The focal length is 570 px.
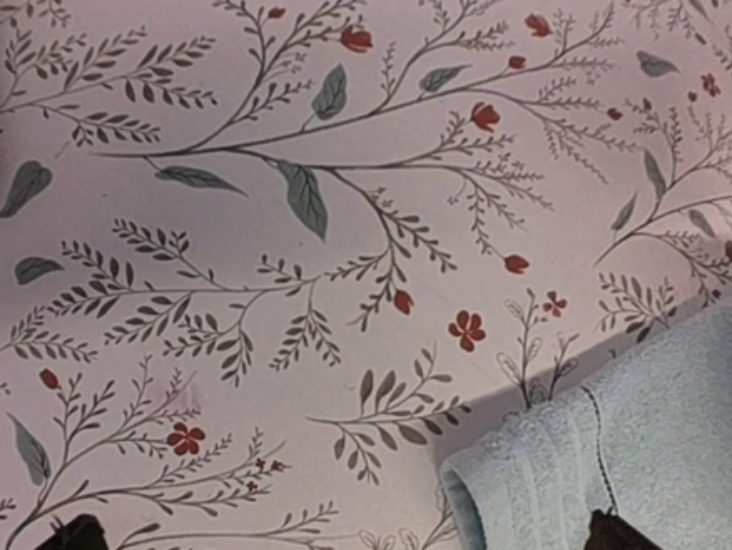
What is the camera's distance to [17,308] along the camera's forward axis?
21.4 cm

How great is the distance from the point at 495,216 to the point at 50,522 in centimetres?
24.0

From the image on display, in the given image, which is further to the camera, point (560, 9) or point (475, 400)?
point (560, 9)

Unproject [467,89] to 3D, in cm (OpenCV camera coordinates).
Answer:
(5.1, -9.2, 27.1)

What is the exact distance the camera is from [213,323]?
228 millimetres

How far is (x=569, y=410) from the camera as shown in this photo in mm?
229

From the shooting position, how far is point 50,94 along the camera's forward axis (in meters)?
0.235

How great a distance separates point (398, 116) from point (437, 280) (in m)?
0.080

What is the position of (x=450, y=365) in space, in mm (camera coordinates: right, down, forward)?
(36, 39, 242)

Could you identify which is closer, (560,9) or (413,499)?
(413,499)

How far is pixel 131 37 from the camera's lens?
0.247 m

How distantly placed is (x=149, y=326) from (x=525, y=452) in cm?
16.2

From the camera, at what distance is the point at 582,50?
0.954 ft

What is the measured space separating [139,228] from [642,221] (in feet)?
0.807

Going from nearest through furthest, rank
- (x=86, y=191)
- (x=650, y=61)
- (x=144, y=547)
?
(x=144, y=547)
(x=86, y=191)
(x=650, y=61)

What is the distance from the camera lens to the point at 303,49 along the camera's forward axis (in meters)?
0.260

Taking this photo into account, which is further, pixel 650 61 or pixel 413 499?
pixel 650 61

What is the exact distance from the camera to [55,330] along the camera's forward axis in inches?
8.49

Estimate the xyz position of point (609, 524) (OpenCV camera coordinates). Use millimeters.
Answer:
(43, 44, 88)

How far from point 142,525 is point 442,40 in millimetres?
268

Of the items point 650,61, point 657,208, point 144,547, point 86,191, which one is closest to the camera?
point 144,547

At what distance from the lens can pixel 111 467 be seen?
20.9cm

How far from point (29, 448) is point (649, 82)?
0.372m
